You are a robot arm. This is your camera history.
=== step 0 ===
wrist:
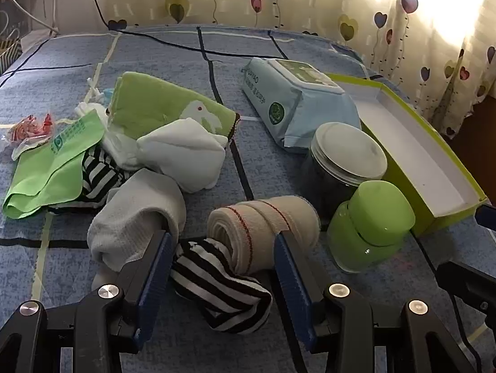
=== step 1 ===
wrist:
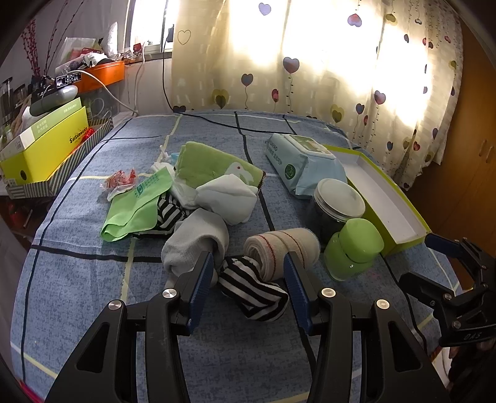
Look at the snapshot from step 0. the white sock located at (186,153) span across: 0.057 m
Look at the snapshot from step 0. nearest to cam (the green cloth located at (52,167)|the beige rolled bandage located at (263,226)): the beige rolled bandage
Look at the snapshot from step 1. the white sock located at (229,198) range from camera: 0.196 m
